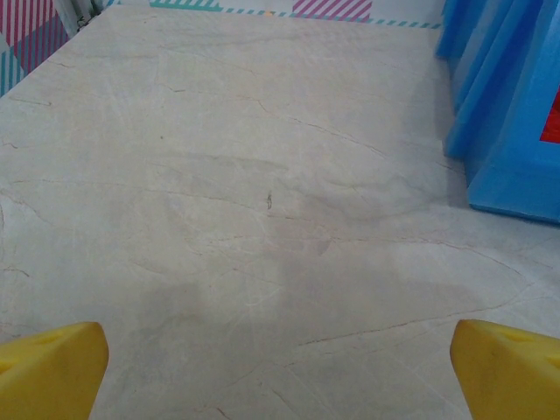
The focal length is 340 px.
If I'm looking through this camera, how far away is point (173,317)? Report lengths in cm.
15.4
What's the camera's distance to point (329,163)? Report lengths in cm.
22.0
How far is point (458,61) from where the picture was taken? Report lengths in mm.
266
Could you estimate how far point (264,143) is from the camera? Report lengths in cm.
23.2
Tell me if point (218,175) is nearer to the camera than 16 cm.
No.
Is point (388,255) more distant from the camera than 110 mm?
Yes.
